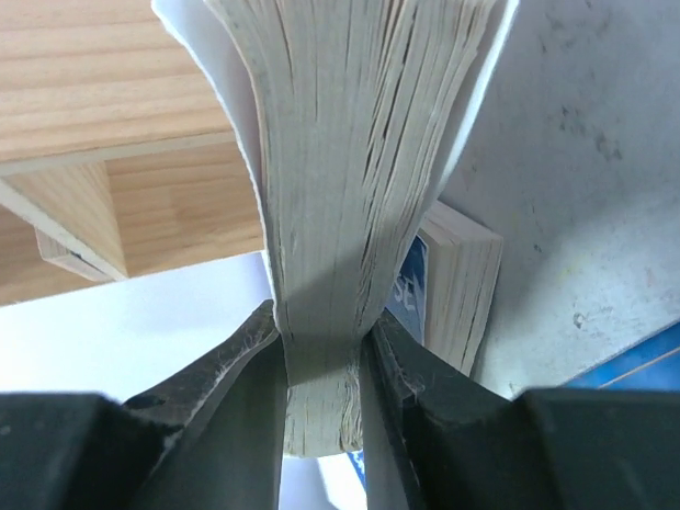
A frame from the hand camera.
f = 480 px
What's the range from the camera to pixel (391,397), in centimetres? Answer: Somewhere near 7.7 cm.
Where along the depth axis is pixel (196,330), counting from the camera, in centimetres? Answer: 84.9 cm, roughly.
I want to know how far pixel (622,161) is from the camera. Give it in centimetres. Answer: Pixel (622,161) sits about 14.5 cm away.
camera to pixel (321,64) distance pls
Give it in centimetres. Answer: The camera is 6.7 cm from pixel (321,64).
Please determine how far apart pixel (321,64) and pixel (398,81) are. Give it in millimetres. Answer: I'd say 12 mm.
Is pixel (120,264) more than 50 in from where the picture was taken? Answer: no
